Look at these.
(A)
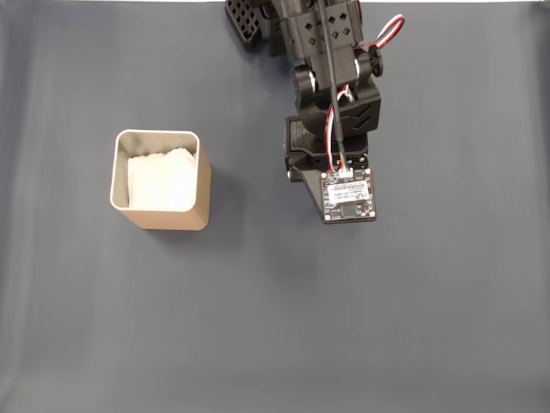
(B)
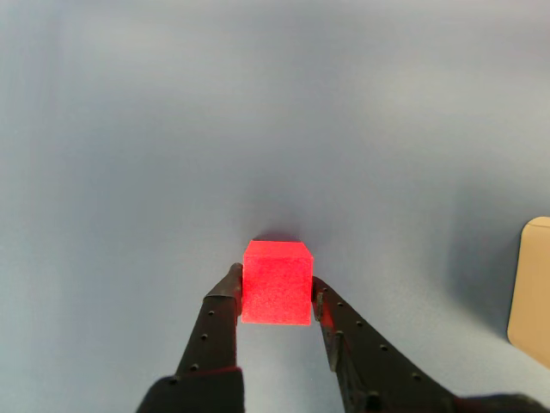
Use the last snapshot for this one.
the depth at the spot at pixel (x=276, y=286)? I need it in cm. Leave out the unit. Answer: 12
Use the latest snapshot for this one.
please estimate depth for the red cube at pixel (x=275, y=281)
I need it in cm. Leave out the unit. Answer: 12
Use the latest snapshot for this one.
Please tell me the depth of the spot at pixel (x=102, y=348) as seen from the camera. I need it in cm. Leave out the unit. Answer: 17
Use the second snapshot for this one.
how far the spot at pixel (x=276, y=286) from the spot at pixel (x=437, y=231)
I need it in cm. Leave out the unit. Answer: 13
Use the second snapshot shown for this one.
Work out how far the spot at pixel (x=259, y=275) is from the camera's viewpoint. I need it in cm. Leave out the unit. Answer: 12
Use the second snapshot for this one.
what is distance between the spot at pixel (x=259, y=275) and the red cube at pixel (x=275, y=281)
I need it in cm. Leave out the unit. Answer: 1
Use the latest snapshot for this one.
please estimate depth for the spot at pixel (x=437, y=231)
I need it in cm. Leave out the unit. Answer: 16
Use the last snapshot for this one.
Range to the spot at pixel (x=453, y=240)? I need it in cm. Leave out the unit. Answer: 16
